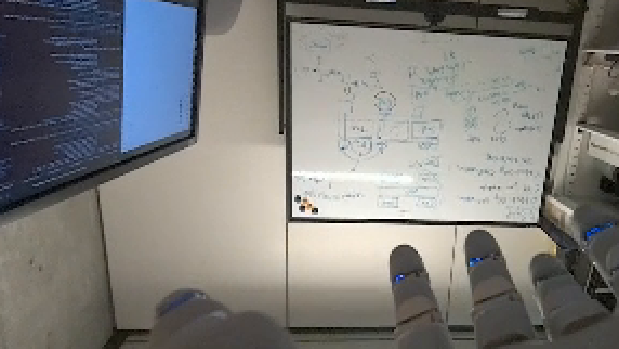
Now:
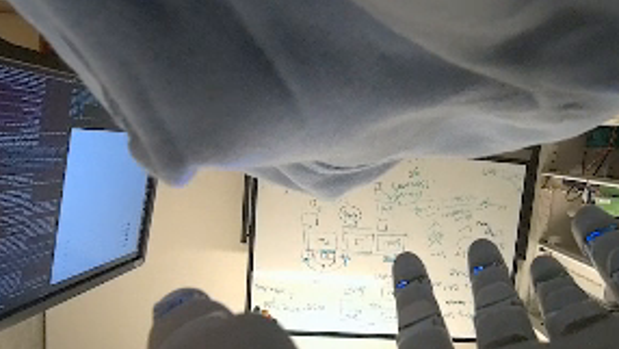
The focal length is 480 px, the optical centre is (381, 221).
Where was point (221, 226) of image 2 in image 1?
[260, 114]
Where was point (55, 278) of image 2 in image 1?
[124, 146]
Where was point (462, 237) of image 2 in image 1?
[498, 121]
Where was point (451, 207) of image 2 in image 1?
[487, 89]
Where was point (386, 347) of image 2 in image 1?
[422, 232]
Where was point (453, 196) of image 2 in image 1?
[490, 78]
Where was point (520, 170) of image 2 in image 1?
[560, 47]
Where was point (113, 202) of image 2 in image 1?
[166, 76]
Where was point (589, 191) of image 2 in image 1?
out of view
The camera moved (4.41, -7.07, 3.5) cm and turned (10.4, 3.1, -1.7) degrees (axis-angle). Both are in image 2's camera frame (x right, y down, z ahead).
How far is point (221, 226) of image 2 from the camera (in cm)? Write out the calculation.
Same point in image 1: (260, 114)
Lens distortion: small, but non-square pixels can throw off triangulation
Estimated depth ≈ 221.7 cm
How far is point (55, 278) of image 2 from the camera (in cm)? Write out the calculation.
Same point in image 1: (124, 146)
Lens distortion: small, but non-square pixels can throw off triangulation
Estimated depth ≈ 79.8 cm
